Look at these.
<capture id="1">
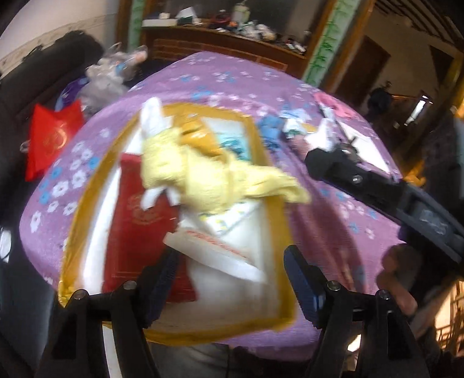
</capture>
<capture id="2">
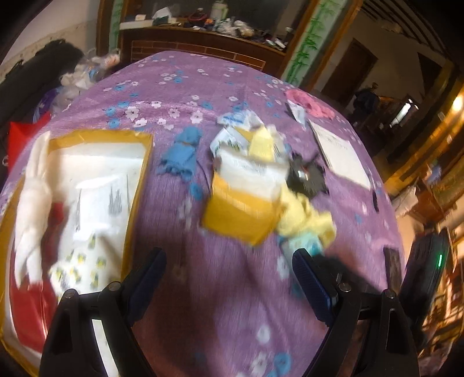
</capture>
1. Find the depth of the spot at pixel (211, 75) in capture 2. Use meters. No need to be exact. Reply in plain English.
The camera is separated from the spot at pixel (211, 75) in capture 2 by 0.43 metres.
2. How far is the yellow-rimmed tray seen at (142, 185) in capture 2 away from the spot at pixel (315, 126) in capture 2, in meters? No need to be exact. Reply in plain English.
The segment joining the yellow-rimmed tray seen at (142, 185) in capture 2 and the spot at pixel (315, 126) in capture 2 has a length of 0.46 metres.
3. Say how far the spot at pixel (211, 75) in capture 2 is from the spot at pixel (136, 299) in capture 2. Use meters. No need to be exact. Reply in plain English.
The spot at pixel (136, 299) in capture 2 lies at a distance from the spot at pixel (211, 75) in capture 2 of about 0.55 metres.
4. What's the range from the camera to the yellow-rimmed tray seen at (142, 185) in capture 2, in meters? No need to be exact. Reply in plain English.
The camera sees the yellow-rimmed tray seen at (142, 185) in capture 2 at a depth of 0.16 metres.
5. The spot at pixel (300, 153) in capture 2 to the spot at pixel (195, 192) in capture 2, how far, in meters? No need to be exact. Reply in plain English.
Between the spot at pixel (300, 153) in capture 2 and the spot at pixel (195, 192) in capture 2, the distance is 0.22 metres.
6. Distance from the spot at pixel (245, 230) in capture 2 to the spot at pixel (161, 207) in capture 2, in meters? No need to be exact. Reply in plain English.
The real-world distance between the spot at pixel (161, 207) in capture 2 and the spot at pixel (245, 230) in capture 2 is approximately 0.10 metres.
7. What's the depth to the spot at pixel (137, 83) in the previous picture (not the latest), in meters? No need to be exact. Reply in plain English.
The spot at pixel (137, 83) in the previous picture (not the latest) appears at a camera distance of 0.90 metres.
